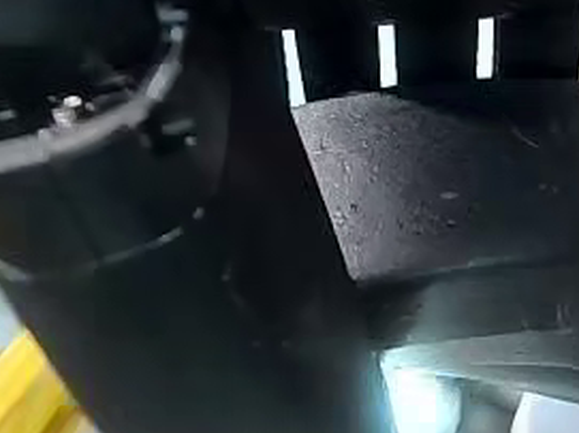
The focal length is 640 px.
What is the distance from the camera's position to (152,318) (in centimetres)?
6.5

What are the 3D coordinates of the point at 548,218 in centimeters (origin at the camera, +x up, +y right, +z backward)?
(0.0, 3.4, -8.2)

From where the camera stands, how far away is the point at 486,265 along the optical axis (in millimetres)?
78

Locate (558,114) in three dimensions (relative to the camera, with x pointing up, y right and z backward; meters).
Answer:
(0.016, 0.041, -0.095)

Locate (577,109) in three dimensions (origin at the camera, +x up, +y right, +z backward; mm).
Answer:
(17, 44, -96)

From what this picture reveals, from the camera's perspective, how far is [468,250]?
0.08m

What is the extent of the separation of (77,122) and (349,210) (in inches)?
1.52

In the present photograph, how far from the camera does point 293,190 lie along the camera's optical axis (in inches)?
2.64

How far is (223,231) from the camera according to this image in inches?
2.43

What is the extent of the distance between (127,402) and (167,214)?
25 millimetres

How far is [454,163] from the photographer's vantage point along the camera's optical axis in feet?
0.30

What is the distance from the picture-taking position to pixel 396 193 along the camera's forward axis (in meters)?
0.09

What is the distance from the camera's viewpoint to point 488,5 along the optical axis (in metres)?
0.07

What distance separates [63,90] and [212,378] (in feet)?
0.10

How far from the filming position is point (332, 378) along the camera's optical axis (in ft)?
0.23

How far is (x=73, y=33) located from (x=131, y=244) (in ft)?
0.06

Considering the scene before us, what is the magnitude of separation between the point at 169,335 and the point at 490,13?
0.05 metres

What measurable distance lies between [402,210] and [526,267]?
0.02 meters
